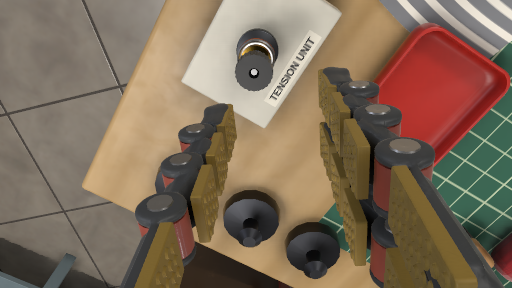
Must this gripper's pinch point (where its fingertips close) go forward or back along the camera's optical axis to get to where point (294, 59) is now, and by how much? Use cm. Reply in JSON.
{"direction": "forward", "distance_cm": 13.1}

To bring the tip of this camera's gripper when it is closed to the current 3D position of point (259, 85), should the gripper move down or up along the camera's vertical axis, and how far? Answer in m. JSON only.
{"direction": "up", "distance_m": 0.033}

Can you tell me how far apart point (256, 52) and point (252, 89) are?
23 mm

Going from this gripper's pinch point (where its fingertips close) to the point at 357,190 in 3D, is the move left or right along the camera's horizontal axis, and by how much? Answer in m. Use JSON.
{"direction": "right", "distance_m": 0.020}

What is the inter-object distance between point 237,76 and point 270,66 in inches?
0.85

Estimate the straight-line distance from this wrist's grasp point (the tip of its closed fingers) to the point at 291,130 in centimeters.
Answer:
19.2

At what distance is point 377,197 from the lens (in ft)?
0.35

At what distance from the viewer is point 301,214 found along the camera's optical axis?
402 millimetres

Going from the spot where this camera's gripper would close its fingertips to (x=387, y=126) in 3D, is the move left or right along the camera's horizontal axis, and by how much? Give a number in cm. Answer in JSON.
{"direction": "right", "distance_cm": 3.1}

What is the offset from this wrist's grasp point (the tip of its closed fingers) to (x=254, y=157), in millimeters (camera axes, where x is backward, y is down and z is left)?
(-205, 17, 11)

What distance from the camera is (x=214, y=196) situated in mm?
132

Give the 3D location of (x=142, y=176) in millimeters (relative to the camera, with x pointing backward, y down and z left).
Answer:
(-389, 32, 113)

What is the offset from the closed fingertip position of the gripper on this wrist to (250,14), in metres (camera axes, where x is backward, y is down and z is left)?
(-0.118, -0.092, 0.013)

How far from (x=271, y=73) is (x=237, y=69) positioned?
2.1cm

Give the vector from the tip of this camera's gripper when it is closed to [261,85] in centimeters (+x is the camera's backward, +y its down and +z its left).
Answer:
(-7.8, -3.3, 0.6)

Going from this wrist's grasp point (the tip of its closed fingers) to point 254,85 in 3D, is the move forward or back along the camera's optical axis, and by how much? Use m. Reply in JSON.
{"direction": "forward", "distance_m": 0.078}

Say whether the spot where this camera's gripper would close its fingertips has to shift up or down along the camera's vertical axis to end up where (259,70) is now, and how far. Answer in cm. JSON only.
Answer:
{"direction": "up", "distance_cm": 4.2}

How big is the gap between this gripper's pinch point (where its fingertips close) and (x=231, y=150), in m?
0.02

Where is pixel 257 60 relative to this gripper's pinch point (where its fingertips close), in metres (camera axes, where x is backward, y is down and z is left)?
(-0.071, -0.048, 0.008)

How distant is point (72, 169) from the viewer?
54.65 inches
